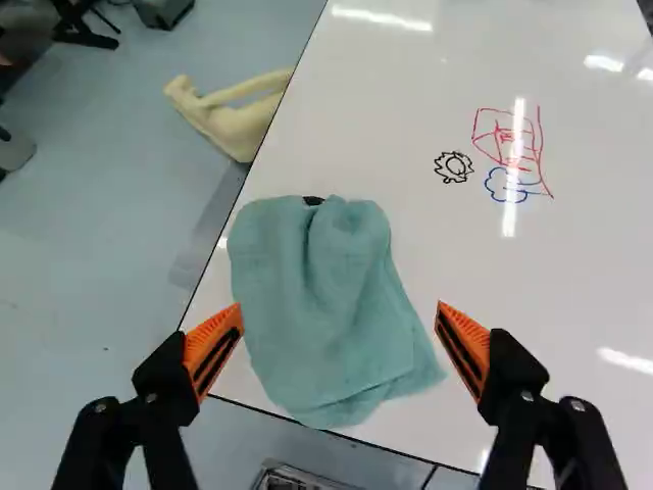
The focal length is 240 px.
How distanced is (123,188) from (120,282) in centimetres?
49.5

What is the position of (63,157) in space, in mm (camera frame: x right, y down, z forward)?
(-1488, -530, 1276)

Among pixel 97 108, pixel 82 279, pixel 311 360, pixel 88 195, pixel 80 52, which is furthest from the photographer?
pixel 80 52

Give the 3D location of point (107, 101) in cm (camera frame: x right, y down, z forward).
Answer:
(-136.7, -91.8, 140.9)

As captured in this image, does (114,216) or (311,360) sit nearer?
(311,360)

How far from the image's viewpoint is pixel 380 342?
0.730 ft

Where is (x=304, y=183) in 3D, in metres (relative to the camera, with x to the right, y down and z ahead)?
(-0.038, -0.089, 0.302)

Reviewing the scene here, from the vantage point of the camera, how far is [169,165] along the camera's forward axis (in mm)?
1237

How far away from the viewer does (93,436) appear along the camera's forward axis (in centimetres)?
8.8

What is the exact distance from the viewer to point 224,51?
4.972 ft

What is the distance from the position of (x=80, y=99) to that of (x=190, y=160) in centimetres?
97.2

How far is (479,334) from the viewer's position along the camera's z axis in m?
0.138

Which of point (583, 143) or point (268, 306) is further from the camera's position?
point (583, 143)

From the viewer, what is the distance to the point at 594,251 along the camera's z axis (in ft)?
0.879

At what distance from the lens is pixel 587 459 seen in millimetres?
79

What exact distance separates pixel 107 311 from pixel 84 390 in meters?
0.302

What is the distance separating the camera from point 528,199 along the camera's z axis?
29.4 centimetres

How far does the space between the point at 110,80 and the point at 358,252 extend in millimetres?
2202

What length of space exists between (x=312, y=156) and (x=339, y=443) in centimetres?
88.4

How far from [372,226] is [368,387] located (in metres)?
0.144

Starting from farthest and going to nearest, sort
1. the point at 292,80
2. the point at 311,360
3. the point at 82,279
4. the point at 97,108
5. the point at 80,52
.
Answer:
the point at 80,52, the point at 97,108, the point at 82,279, the point at 292,80, the point at 311,360

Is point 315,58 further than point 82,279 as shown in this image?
No

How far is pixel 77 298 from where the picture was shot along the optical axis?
1020 mm
